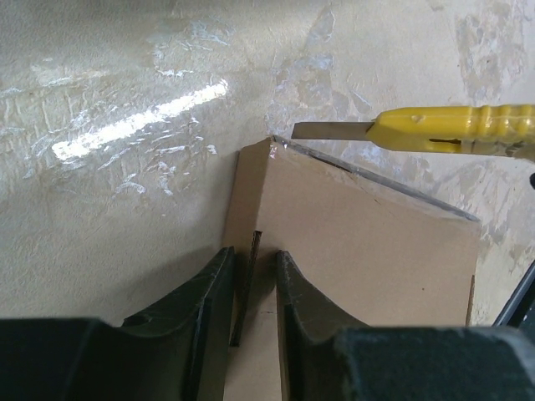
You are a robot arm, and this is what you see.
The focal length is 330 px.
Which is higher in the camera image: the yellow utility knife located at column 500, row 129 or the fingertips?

the yellow utility knife located at column 500, row 129

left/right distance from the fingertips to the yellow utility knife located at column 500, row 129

right: 6.3cm

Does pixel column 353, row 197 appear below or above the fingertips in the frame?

above

